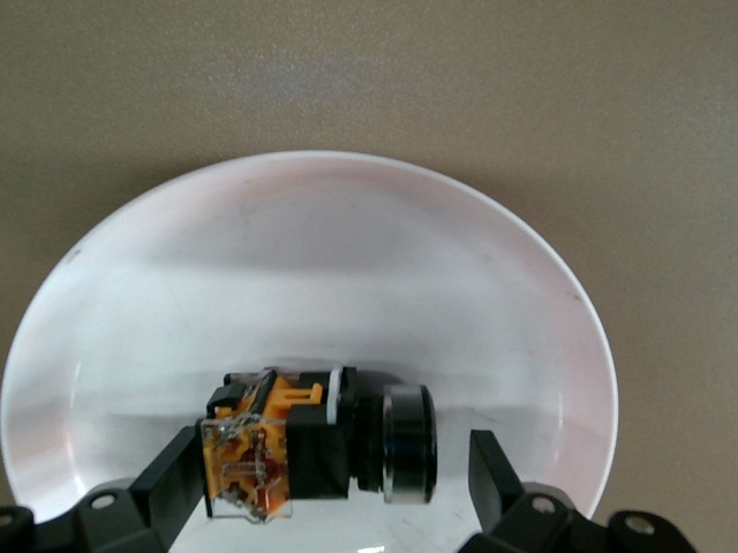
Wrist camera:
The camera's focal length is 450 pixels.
Check which of the spot at column 260, row 163 and the spot at column 588, row 442 is farther from the camera. -> The spot at column 588, row 442.
How far into the scene is the spot at column 397, row 311, counting from the camera? -> ~14.2 cm.
What distance separates the spot at column 90, row 136 from the camera? -> ~12.4 cm.
